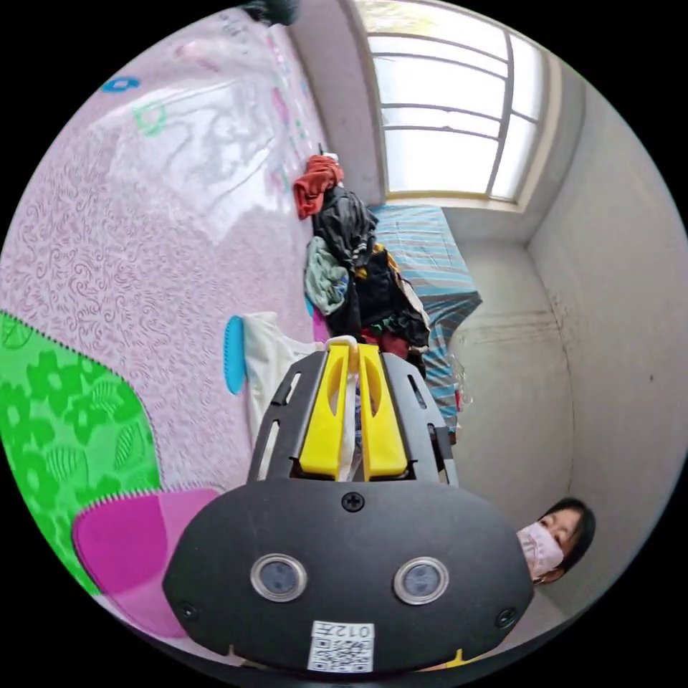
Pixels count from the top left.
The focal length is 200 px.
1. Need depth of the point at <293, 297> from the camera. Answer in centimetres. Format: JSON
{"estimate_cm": 43.9}
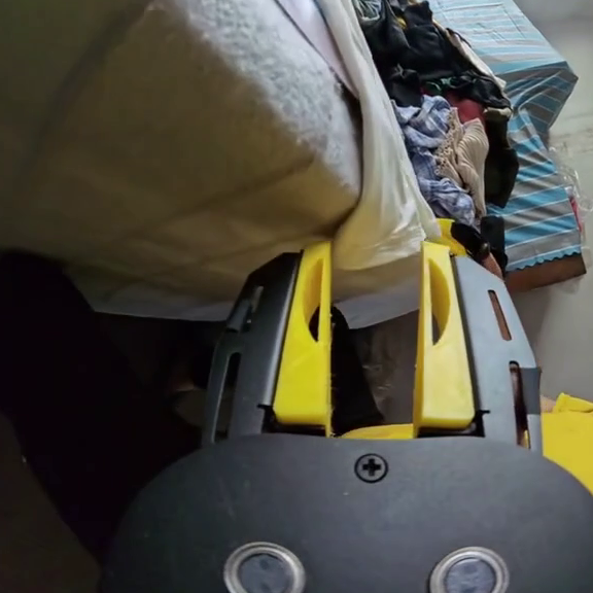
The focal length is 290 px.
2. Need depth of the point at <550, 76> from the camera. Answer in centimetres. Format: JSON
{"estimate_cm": 95.5}
